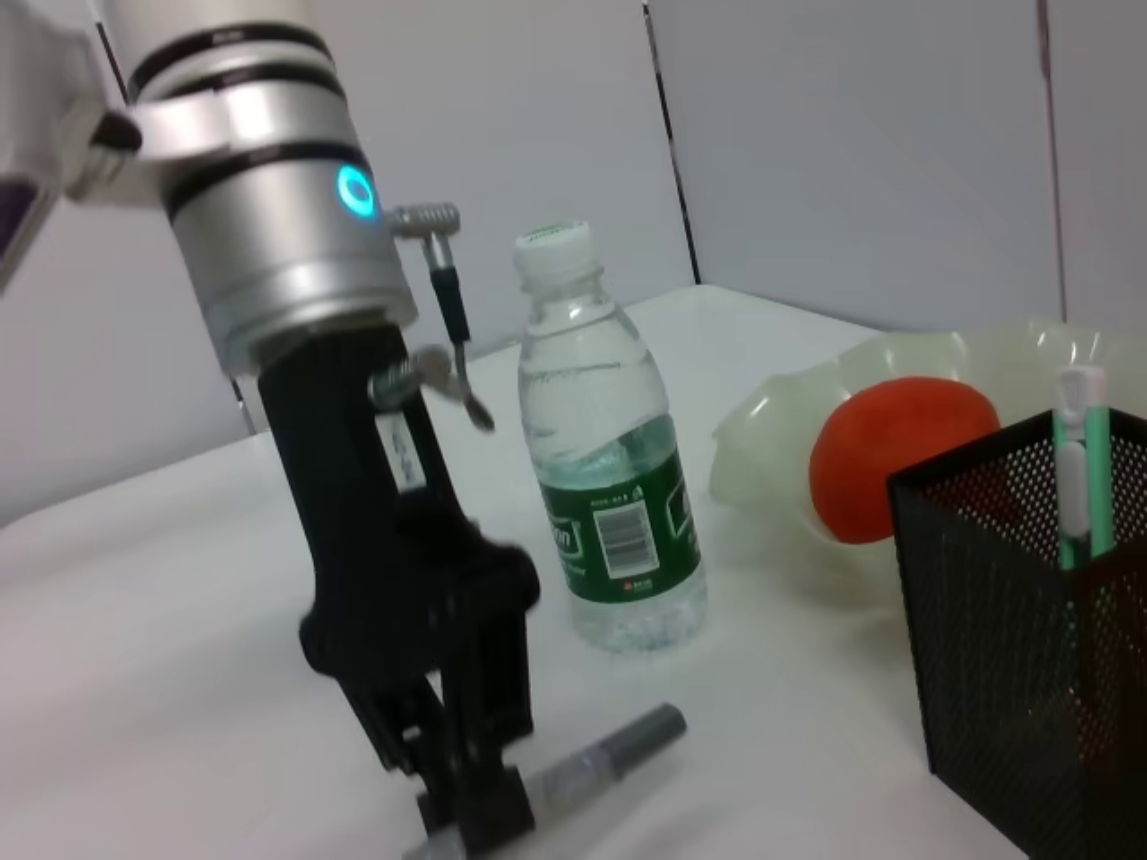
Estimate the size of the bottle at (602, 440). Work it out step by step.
Physical size ~ 17.8 cm
Endpoints: (549, 226), (654, 649)
Apparent size = sqrt((654 - 549)**2 + (649 - 226)**2) = 436 px
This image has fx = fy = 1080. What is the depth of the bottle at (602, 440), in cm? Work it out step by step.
Distance = focal length * physical size / apparent size = 1080 * 17.8 / 436 = 44.1 cm
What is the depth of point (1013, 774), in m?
0.307
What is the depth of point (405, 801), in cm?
40.3
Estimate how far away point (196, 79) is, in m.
0.299
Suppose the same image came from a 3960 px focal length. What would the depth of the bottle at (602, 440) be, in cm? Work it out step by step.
Distance = focal length * physical size / apparent size = 3960 * 17.8 / 436 = 161.7 cm
